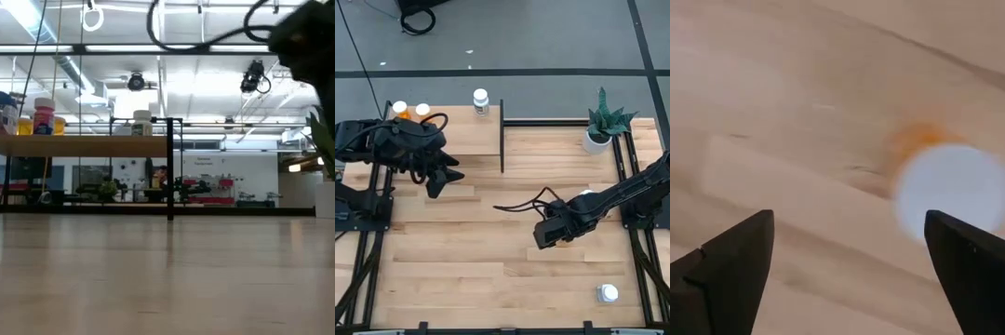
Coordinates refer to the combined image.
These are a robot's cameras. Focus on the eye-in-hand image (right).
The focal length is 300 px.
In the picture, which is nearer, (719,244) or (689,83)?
(719,244)

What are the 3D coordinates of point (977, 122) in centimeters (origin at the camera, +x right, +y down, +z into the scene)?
(8.2, -2.6, 17.9)

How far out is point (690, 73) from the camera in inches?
7.10

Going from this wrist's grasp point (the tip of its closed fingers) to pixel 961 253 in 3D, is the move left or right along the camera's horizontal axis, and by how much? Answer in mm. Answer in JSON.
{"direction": "right", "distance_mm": 28}

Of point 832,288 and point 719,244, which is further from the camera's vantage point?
point 832,288

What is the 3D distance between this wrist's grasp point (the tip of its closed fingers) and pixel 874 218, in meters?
0.096

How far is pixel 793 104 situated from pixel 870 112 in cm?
4.7

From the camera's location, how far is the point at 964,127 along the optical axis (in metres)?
0.181

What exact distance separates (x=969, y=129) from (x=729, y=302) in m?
0.162

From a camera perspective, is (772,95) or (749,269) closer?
(749,269)

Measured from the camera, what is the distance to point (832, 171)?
194mm

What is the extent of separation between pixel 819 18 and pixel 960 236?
138 millimetres

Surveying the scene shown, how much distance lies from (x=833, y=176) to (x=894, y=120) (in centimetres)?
5.2

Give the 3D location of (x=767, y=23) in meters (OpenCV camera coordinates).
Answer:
(-0.040, -0.081, 0.170)

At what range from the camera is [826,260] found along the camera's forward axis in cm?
21.5

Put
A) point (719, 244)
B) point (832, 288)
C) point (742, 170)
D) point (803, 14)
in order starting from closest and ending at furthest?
point (719, 244) < point (803, 14) < point (742, 170) < point (832, 288)

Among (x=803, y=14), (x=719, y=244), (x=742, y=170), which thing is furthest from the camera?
(x=742, y=170)

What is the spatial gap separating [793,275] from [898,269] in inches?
3.00

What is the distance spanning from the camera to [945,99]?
0.177 meters

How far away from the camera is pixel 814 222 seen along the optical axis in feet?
0.676

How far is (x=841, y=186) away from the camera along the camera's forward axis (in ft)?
0.646

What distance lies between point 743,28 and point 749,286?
0.484 ft

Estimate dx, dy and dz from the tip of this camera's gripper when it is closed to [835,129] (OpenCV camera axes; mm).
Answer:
(-7, -43, 76)

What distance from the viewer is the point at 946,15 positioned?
0.163 m

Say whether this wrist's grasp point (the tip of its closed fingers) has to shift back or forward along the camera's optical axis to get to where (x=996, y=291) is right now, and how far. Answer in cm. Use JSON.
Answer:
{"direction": "back", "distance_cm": 3.8}

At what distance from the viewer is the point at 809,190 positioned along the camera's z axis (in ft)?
0.654

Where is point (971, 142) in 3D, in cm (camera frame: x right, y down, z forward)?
(8.0, -1.5, 18.3)
